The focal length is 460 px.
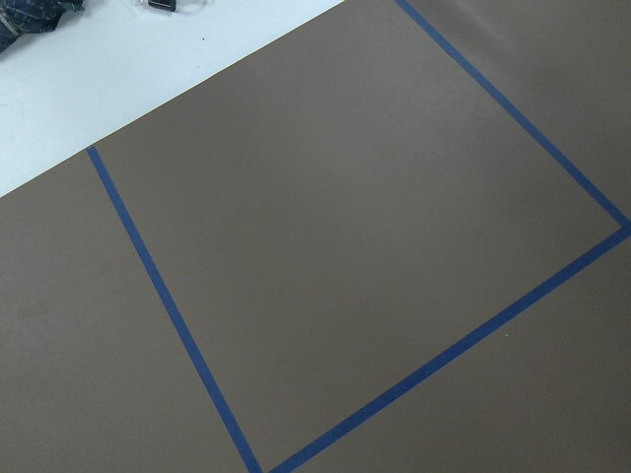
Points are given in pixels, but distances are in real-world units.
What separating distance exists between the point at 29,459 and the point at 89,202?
25.5 centimetres

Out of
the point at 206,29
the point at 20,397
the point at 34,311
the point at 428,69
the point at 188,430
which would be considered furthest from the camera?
the point at 206,29

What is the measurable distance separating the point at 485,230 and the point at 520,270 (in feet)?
0.160

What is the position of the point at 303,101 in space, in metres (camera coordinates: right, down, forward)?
(-0.014, -0.154, 0.515)

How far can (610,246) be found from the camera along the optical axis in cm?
42.3

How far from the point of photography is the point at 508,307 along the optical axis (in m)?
0.414

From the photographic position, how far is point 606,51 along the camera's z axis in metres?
0.497

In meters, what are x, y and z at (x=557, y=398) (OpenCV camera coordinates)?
(0.202, 0.134, 0.383)

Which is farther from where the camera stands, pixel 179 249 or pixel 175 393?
pixel 179 249

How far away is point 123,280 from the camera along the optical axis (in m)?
0.462

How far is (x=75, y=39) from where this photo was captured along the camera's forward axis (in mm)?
725

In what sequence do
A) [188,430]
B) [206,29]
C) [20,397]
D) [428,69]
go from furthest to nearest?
1. [206,29]
2. [428,69]
3. [20,397]
4. [188,430]

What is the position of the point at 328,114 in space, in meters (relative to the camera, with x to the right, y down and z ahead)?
(0.014, -0.137, 0.505)

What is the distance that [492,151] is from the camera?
0.469 metres

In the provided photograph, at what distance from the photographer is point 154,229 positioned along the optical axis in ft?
1.570

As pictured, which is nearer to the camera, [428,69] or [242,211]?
[242,211]

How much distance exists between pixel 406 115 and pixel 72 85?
0.517m

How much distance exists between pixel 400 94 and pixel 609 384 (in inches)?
13.52

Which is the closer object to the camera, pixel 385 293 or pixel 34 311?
pixel 385 293

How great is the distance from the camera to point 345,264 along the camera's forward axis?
0.443 meters

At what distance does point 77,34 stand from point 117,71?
0.372 feet

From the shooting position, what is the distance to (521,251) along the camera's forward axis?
42.9cm

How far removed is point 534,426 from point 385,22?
45.4 cm
